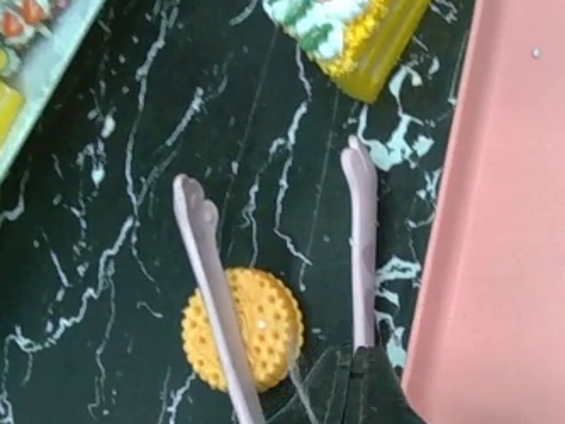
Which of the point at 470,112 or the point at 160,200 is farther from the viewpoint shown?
the point at 160,200

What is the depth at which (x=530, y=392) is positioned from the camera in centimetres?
23.1

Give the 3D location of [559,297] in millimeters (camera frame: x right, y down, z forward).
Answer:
(92, 28, 234)

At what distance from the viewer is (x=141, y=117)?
33.5cm

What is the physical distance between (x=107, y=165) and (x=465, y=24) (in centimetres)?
16.5

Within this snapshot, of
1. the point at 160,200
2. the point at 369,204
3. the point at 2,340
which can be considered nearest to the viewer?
the point at 369,204

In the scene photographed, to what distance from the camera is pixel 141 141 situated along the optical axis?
332 millimetres

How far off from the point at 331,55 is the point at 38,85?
159mm

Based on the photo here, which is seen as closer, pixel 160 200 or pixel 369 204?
pixel 369 204

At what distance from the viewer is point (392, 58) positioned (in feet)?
0.917

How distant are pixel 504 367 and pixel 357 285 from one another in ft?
0.198

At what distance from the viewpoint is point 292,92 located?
302mm

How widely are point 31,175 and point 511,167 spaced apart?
22.0 cm

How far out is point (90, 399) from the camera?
317mm

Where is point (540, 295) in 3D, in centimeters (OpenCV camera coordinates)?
(8.7, 2.8, 23.7)

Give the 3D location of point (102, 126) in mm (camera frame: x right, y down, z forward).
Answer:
(-77, -37, 344)

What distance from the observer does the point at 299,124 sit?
0.976ft

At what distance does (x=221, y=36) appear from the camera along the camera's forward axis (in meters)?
0.325

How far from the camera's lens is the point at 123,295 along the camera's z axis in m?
0.320

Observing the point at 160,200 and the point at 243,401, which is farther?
the point at 160,200

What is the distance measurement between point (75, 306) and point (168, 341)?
5.1 cm

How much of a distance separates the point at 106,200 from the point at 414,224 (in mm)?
141

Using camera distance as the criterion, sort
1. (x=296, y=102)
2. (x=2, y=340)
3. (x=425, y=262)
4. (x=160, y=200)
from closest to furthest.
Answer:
(x=425, y=262) < (x=296, y=102) < (x=160, y=200) < (x=2, y=340)
